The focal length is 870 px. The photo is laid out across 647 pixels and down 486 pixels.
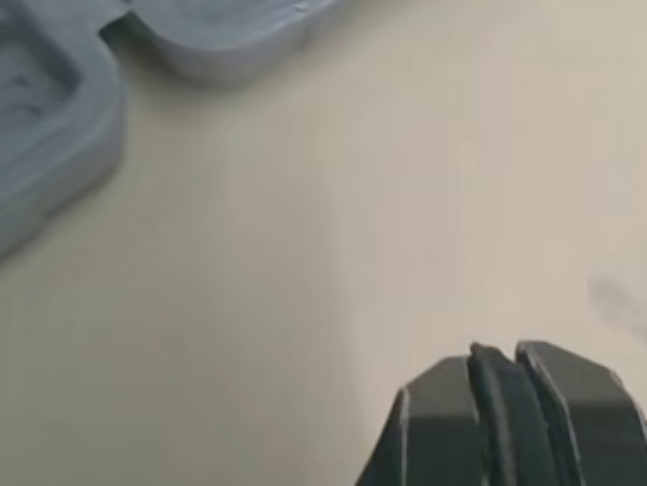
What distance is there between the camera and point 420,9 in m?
0.20

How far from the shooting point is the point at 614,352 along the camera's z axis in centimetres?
17.0

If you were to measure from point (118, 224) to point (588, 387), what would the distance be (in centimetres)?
12.4

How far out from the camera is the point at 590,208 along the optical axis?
7.11 inches

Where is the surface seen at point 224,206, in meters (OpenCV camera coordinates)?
(-0.020, -0.007, 0.180)

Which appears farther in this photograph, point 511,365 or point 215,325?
point 215,325

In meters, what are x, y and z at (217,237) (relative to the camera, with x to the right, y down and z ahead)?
(-0.021, -0.001, 0.178)

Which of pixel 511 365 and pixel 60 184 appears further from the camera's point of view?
pixel 60 184

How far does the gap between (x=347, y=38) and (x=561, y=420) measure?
0.14m

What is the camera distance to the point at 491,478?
0.216 ft

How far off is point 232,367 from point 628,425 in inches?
4.36

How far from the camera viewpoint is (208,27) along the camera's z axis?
17.8 centimetres

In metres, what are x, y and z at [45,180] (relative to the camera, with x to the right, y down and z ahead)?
(-0.051, -0.011, 0.170)

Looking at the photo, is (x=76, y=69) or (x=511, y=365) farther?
(x=76, y=69)

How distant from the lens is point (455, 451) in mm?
69

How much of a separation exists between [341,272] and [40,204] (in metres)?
0.06

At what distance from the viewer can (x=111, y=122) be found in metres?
0.17

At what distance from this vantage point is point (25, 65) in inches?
7.14

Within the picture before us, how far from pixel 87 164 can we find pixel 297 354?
54 millimetres

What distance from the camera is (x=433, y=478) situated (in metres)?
0.07

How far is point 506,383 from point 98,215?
12.0 cm
